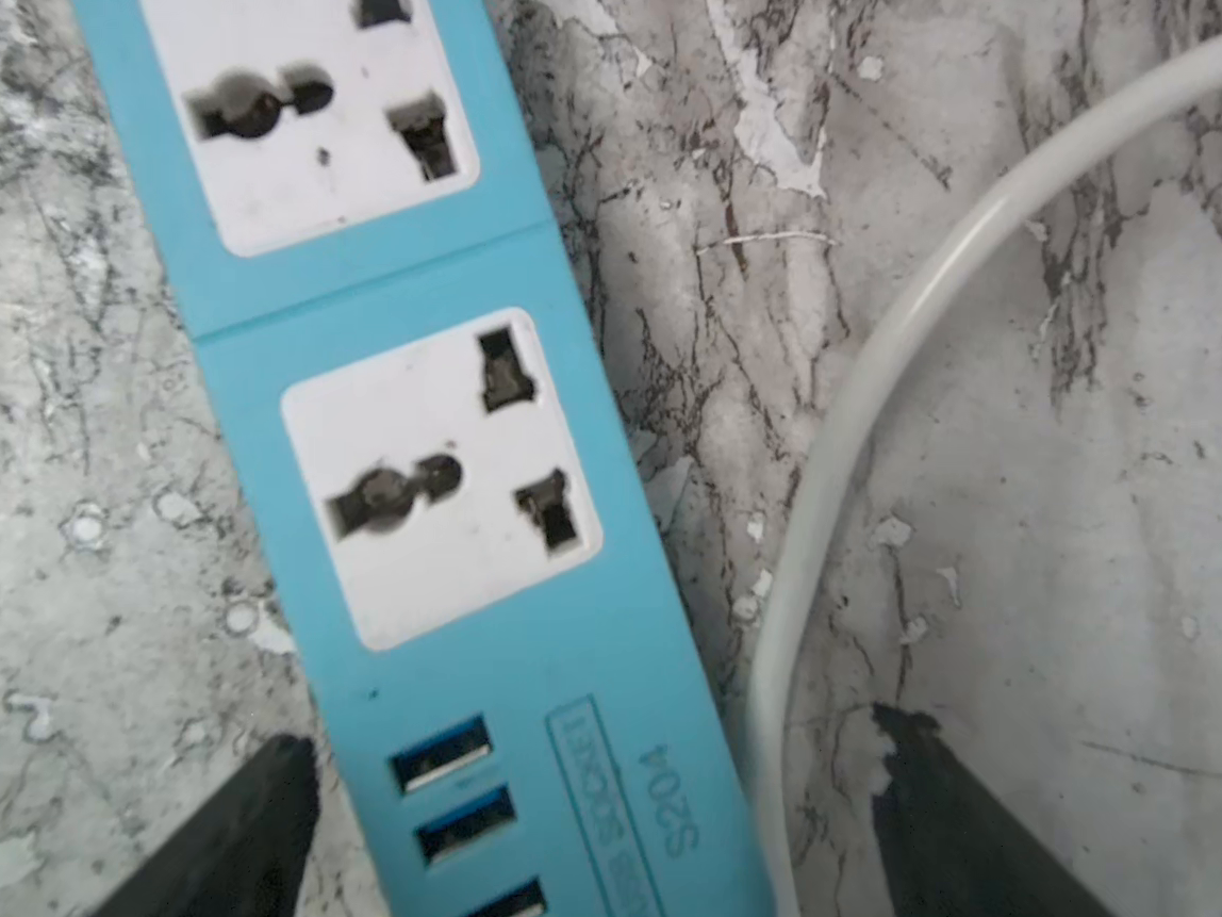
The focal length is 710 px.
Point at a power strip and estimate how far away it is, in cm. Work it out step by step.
Position in the image: (278, 1)
Edge pixels: (246, 495), (604, 373)
Span in the image = sqrt((604 - 246)^2 + (495 - 373)^2) = 378 px
Physical span ≈ 4.6 cm
Distance from the camera = focal length * physical span / span in the image = 710 * 4.6 / 378 = 8.6 cm
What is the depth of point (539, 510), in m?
0.093
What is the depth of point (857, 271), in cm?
14.3
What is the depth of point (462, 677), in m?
0.090
